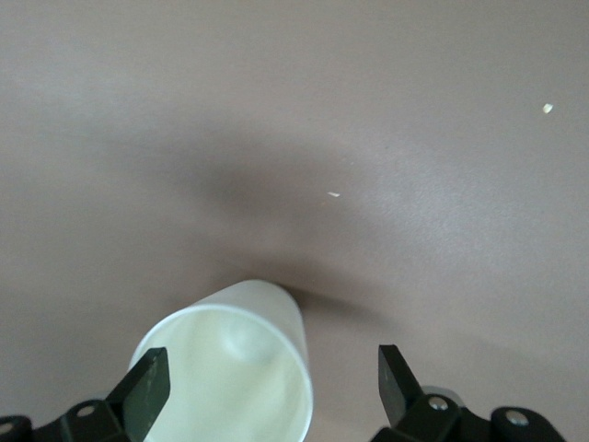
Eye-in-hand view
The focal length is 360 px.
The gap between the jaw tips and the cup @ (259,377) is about 2.2 inches.
